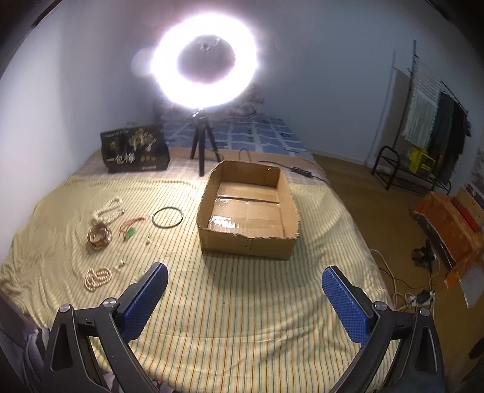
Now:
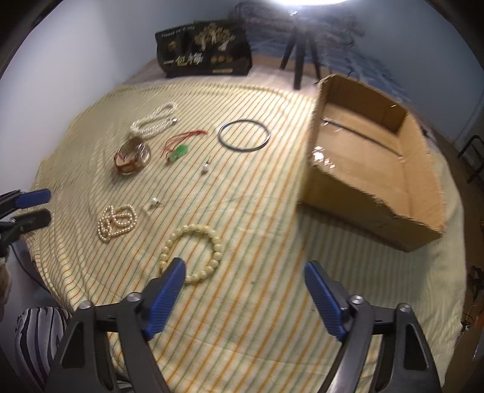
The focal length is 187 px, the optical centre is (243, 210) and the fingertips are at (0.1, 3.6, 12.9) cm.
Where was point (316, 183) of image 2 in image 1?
[204, 236]
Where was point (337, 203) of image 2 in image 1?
[219, 243]
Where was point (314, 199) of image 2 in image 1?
[207, 244]
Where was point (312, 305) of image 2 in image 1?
[222, 300]
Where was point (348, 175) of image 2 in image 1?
[233, 228]
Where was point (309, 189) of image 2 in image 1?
[202, 240]
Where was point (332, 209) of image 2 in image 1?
[219, 247]
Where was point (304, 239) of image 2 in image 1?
[209, 268]
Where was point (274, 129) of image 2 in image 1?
[185, 210]
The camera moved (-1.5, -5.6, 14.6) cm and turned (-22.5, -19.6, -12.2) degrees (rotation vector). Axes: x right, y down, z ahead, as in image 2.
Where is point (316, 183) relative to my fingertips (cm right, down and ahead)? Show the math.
Same point in image 1: (204, 236)
Lens distortion: too large to triangulate
Depth: about 13.9 cm
Right of the camera: about 5.8 cm
Down from the camera: about -2.2 cm
From the fingertips = (right, down, depth) - fingertips = (5.8, -2.2, 13.9) - (0.1, 3.6, 12.9) = (5.7, -5.8, 1.0) cm
Is that point where the fingertips would close? no
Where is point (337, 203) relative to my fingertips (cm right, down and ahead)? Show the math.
Same point in image 1: (219, 243)
Lens distortion: too large to triangulate
Depth: about 14.6 cm
Right of the camera: about 8.1 cm
Down from the camera: about -0.5 cm
From the fingertips = (right, down, depth) - fingertips = (8.1, -0.5, 14.6) - (0.1, 3.6, 12.9) = (8.0, -4.1, 1.7) cm
Is that point where the fingertips would close? no
